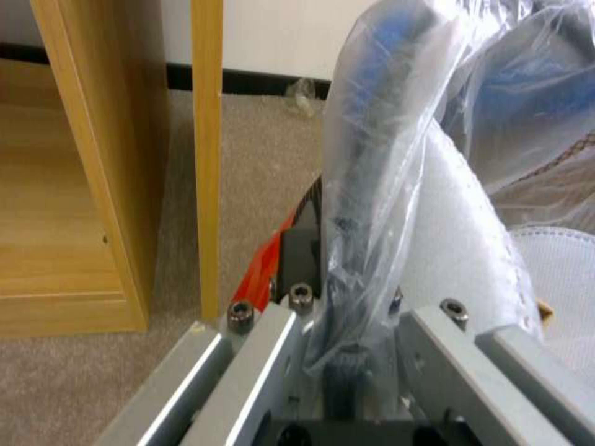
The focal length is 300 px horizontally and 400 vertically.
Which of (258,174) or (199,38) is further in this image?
(258,174)

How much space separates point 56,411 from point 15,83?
44.5 centimetres

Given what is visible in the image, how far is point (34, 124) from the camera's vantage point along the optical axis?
0.511 meters

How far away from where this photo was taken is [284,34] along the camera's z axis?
76.3cm

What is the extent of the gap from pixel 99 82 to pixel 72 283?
0.242m

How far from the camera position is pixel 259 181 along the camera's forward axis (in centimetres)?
69.4

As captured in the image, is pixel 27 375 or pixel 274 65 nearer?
pixel 27 375

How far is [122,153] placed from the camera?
1.087ft

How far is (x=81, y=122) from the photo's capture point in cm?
24.4

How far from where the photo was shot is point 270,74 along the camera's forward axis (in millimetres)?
825

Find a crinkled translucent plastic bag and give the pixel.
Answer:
(384, 142)

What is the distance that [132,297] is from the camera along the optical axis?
1.365 ft

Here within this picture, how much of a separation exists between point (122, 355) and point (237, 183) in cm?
33.6

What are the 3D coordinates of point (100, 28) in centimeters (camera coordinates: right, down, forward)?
(-17.2, -12.8, 26.6)

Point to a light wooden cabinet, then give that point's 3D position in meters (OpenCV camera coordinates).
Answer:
(93, 173), at (-0.185, -0.033, 0.276)

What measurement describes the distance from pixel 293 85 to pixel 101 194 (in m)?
0.647

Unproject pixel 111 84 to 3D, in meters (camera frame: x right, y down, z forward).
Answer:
(-0.180, -0.101, 0.297)

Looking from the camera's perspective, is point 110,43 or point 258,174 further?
point 258,174

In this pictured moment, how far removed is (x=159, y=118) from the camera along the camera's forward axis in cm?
56.8
